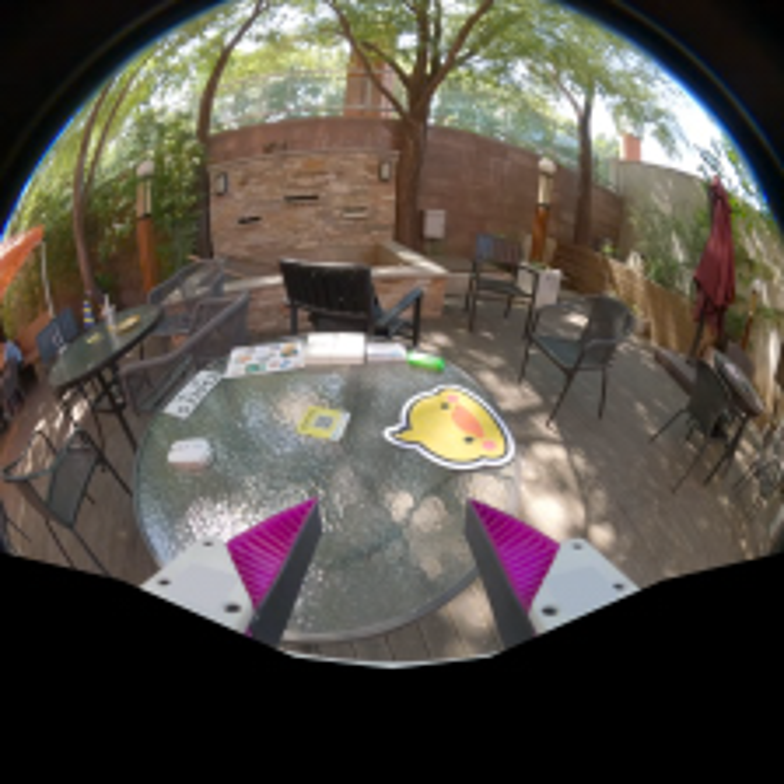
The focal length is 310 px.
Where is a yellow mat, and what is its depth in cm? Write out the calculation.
Position in the image: (453, 428)
Edge pixels: (405, 404), (513, 454)
Size in the image = sqrt((513 - 405)**2 + (454 - 404)**2) = 119 px
Physical size ~ 24.1 cm
Depth = focal length * physical size / size in the image = 310 * 24.1 / 119 = 62.8 cm
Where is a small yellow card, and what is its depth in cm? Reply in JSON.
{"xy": [320, 421], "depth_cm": 58.5}
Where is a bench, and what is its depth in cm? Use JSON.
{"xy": [204, 348], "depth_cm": 88.1}
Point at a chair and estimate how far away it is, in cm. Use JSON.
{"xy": [351, 302], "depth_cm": 123.0}
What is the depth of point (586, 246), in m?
4.454
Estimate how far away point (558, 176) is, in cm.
392.5
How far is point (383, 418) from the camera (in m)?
0.607
